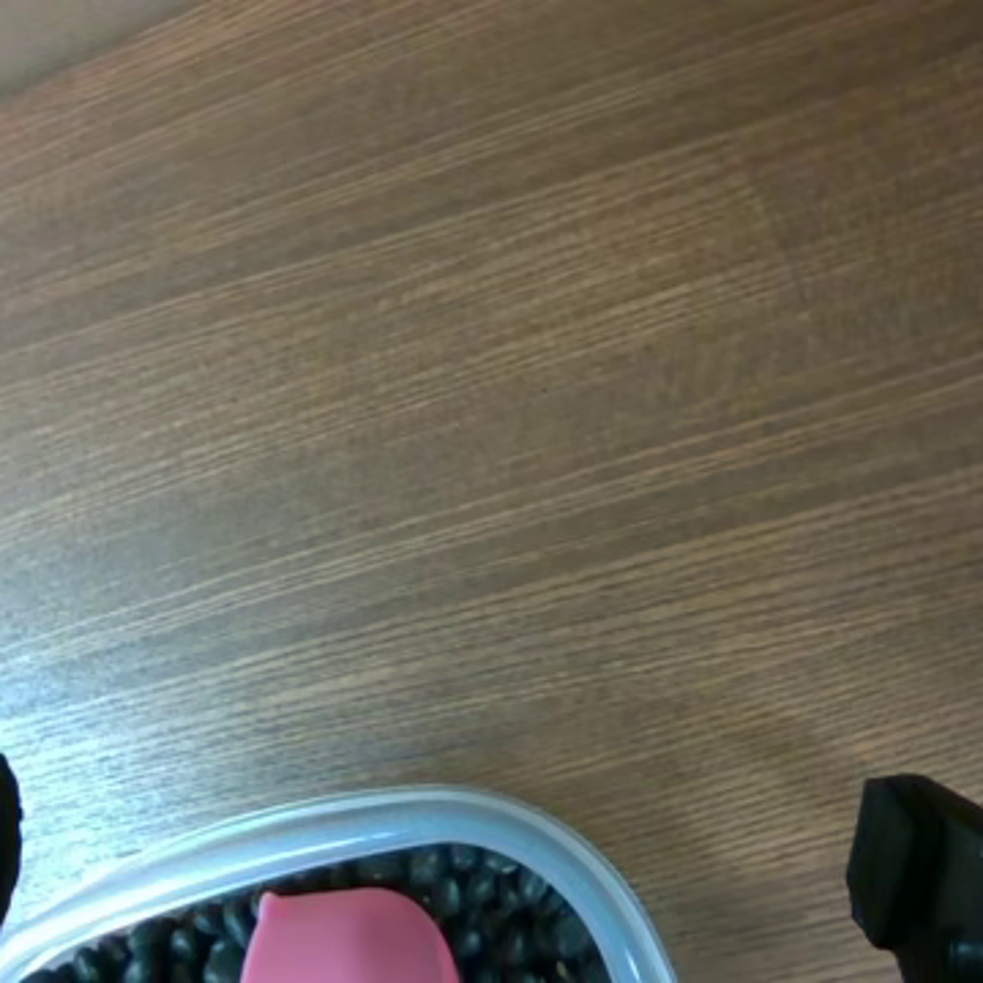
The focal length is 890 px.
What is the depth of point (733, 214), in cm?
26.5
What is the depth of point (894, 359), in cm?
24.5
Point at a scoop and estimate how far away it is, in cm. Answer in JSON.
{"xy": [350, 940], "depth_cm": 18.4}
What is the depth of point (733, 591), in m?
0.241
